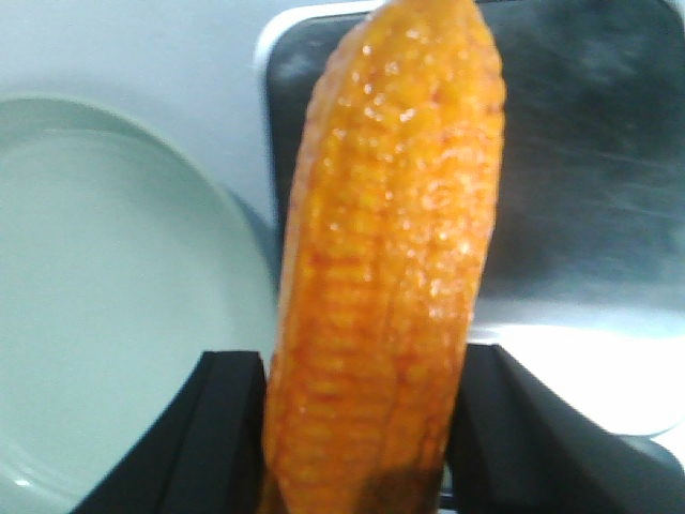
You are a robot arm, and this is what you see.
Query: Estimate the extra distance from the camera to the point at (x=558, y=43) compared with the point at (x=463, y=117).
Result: around 83 mm
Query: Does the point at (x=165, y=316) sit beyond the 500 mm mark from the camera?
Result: no
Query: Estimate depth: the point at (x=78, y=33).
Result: around 233 mm
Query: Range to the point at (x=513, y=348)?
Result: around 177 mm
